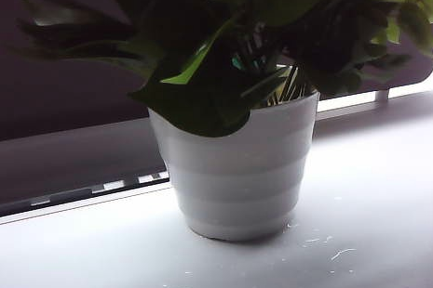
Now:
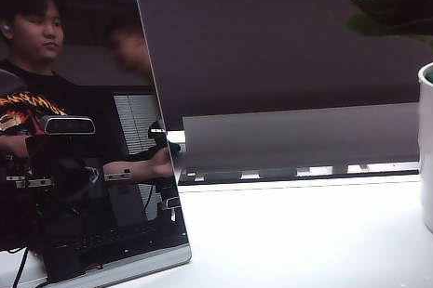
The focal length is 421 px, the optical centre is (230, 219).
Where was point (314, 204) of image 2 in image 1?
[87, 224]
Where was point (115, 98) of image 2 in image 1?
out of view
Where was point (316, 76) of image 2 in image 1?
[73, 96]
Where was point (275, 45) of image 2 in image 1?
[19, 68]
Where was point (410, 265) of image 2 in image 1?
[172, 264]
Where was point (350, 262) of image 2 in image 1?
[118, 274]
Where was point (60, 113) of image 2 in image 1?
out of view
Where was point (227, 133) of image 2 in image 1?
out of view
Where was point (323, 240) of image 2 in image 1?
[93, 258]
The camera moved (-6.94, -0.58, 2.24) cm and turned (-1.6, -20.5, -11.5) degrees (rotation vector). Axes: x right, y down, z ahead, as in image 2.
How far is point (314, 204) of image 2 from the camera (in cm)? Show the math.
In image 1: (87, 224)
Lens distortion: small
Without the rotation = (87, 224) rotated by (1.6, 20.5, 11.5) degrees = (245, 200)
Disparity in x = 245 − 314 = -69 px
Pixels from centre = 245 − 230 = 15 px
Depth = (focal length × move right − pixels from centre × move ahead) / disparity = (421 × (-6.94) − 15 × 2.24) / (-69) = (-2921.74 − 33.6) / (-69) = -2955.34 / (-69) = 42.8 cm
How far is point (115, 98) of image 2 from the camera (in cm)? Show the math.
In image 1: out of view, so can't triangulate
Depth by eye ≈ 31.3 cm
